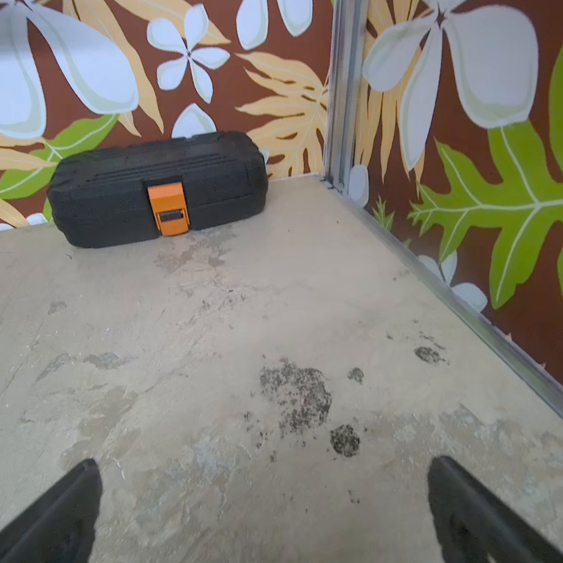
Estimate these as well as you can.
To center on the black case @ column 158, row 187, the arm must translate left.
The z-distance from the camera to the black case @ column 158, row 187 is 36.1 centimetres.
